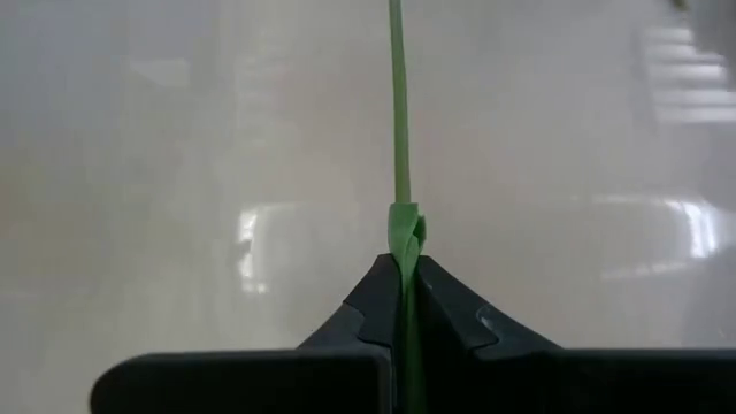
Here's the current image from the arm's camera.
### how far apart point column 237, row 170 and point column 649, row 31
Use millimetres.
313 millimetres

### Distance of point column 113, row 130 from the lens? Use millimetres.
226 millimetres

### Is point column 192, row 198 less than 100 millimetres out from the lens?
no

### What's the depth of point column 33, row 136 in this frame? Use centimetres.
22.1 centimetres

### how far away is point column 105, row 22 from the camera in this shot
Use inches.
9.2 inches

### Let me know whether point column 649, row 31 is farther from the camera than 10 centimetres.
yes

